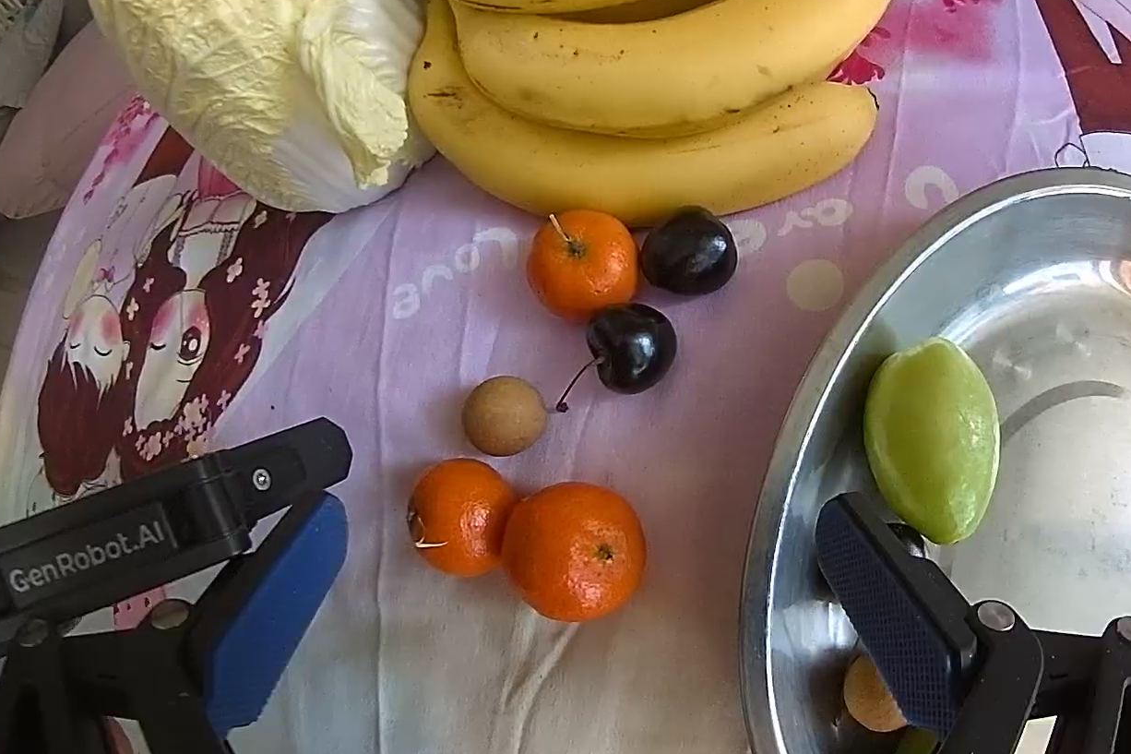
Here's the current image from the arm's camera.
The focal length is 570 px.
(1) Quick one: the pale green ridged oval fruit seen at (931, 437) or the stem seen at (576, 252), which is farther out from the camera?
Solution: The stem is farther.
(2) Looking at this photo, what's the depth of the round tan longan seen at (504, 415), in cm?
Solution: Roughly 17.0 cm from the viewpoint.
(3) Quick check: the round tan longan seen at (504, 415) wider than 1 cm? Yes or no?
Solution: Yes
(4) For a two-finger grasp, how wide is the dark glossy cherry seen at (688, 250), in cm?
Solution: About 3.0 cm, judging by the image.
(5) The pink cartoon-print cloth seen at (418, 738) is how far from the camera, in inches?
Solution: 6.1 in.
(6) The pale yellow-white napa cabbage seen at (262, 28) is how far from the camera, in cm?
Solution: The camera is 12.8 cm from the pale yellow-white napa cabbage seen at (262, 28).
